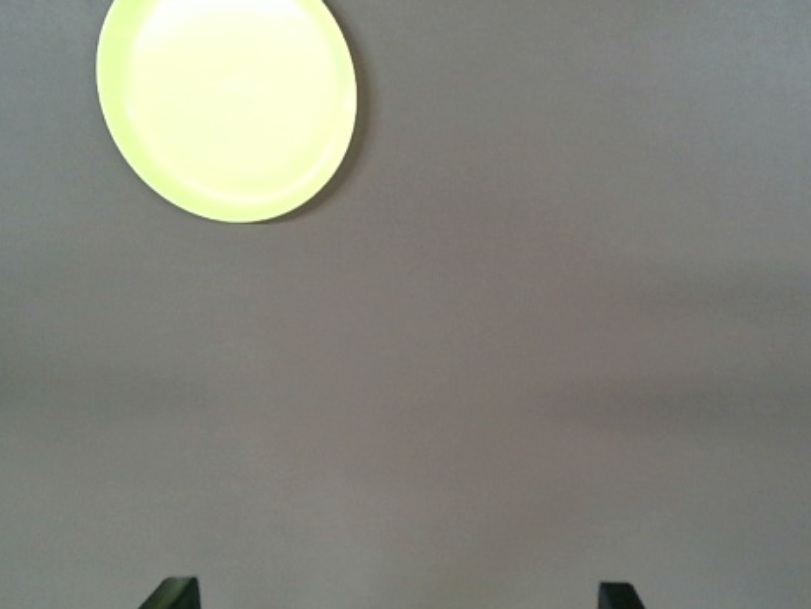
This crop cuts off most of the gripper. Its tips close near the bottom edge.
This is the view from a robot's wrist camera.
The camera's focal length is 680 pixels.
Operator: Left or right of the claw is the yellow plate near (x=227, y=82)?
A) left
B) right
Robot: A) left
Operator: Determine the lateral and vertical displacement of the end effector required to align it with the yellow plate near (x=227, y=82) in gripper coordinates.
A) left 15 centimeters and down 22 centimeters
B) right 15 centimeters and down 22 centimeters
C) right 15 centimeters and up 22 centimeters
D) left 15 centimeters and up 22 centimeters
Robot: D) left 15 centimeters and up 22 centimeters
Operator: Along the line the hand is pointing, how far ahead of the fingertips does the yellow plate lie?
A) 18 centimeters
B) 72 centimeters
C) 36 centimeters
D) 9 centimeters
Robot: C) 36 centimeters
